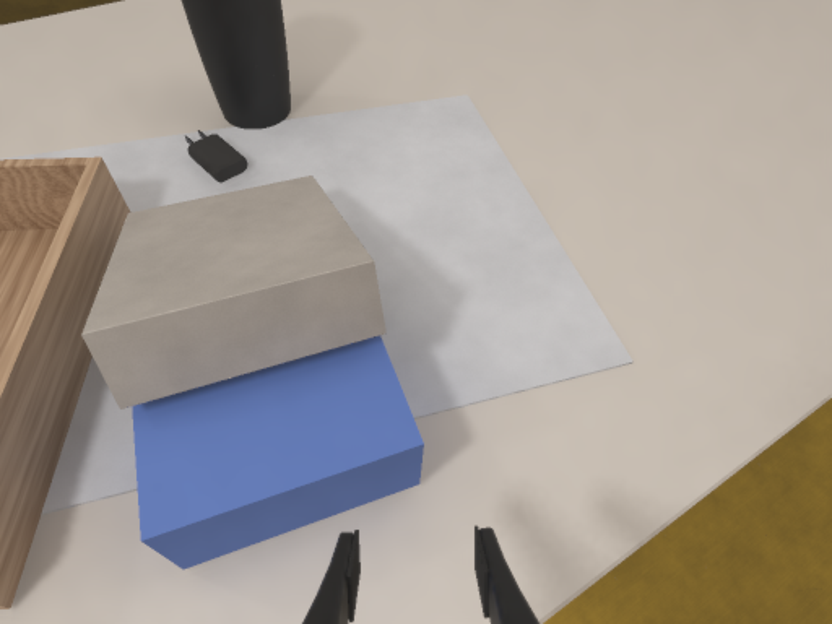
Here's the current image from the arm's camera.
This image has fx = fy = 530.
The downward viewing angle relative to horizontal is 53 degrees.
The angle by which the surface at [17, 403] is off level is 90 degrees.
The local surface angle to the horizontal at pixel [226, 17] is 89 degrees.
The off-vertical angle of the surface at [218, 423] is 90 degrees.
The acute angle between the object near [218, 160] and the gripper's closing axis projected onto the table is 48 degrees.
